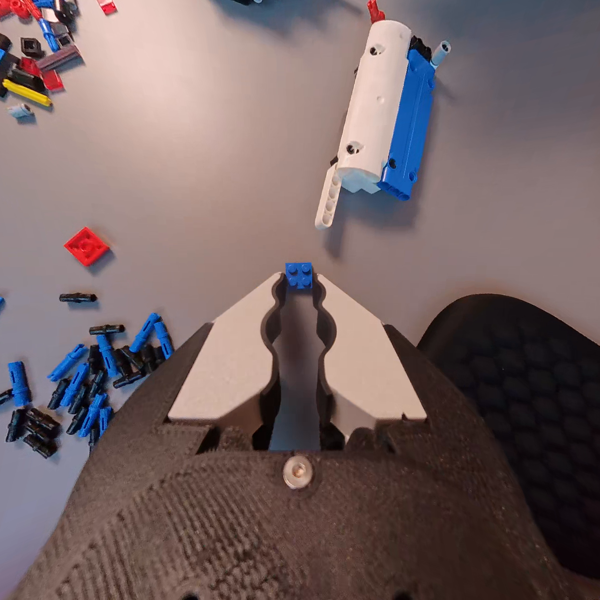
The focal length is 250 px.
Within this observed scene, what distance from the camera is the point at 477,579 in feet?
0.12

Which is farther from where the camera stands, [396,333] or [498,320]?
[498,320]

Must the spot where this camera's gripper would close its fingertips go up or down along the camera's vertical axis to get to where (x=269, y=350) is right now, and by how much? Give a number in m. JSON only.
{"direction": "down", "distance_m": 0.031}

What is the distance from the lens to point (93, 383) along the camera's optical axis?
0.14m

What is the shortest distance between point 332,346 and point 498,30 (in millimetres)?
252

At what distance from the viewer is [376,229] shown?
0.16 meters

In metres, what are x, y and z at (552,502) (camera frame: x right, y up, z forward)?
(0.145, -0.116, 0.144)

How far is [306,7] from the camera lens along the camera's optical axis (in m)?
0.16

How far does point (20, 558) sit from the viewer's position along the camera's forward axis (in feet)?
0.45

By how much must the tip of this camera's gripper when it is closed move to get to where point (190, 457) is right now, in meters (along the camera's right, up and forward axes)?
(-0.024, -0.049, -0.098)

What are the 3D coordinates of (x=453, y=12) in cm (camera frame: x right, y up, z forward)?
(10.4, 19.4, 17.0)

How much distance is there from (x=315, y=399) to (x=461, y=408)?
0.10 meters

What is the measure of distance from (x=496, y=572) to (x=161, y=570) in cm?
5.2

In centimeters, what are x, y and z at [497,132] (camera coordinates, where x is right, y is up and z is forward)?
(13.4, 11.4, 17.1)

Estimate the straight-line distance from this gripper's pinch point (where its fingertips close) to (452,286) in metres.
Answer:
0.10

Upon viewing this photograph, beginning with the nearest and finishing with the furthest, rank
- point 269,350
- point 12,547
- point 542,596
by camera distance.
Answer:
point 542,596 → point 269,350 → point 12,547

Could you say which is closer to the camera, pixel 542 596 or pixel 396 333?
pixel 542 596

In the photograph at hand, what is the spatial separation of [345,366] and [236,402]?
3.4 cm

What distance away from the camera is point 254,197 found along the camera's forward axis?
15.5 centimetres

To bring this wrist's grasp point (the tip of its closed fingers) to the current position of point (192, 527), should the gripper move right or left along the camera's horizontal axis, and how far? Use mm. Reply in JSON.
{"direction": "left", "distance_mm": 18}

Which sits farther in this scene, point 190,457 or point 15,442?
point 15,442

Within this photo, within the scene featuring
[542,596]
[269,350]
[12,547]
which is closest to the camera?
[542,596]

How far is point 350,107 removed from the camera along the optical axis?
0.15 m

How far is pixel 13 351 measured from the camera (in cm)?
14.0

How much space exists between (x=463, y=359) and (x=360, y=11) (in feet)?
0.76

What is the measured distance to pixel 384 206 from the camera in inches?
6.40

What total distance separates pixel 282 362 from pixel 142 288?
0.09 metres
